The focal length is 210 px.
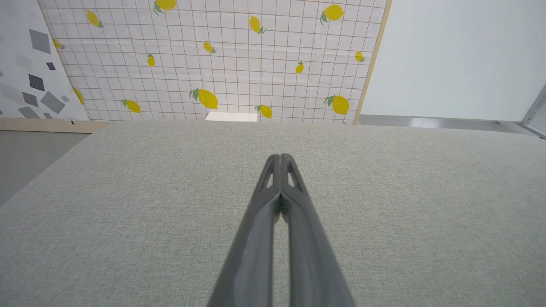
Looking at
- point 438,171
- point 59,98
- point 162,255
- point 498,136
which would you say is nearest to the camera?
point 162,255

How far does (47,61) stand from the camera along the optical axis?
0.813m

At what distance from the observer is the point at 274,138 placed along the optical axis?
0.389 meters

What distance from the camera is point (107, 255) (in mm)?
198

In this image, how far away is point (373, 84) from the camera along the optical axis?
3.520 ft

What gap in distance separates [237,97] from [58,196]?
74.1cm

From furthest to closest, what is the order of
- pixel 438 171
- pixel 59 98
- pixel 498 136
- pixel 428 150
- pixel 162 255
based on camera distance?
pixel 59 98, pixel 498 136, pixel 428 150, pixel 438 171, pixel 162 255

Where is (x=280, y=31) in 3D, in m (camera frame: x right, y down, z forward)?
(0.032, -0.436, 0.784)

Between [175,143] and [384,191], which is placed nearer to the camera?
[384,191]

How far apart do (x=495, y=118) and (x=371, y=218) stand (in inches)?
62.70

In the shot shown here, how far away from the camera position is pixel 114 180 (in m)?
0.287

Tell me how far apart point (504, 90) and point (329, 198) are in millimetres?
1546

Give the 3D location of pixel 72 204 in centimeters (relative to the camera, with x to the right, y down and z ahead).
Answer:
(-24.7, 7.2, 25.0)

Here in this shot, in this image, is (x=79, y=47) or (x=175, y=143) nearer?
(x=175, y=143)

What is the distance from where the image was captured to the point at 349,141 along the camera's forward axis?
0.388m

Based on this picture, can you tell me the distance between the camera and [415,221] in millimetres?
243

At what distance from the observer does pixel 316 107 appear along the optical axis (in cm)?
96.3

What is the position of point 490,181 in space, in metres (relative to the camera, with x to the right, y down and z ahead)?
(0.336, 0.054, 0.305)

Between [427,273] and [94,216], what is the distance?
0.361m

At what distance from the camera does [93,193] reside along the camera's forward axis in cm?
26.5

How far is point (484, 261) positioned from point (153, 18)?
1035 mm

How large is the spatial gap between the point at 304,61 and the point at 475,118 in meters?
1.162

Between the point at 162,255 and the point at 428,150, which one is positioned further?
the point at 428,150
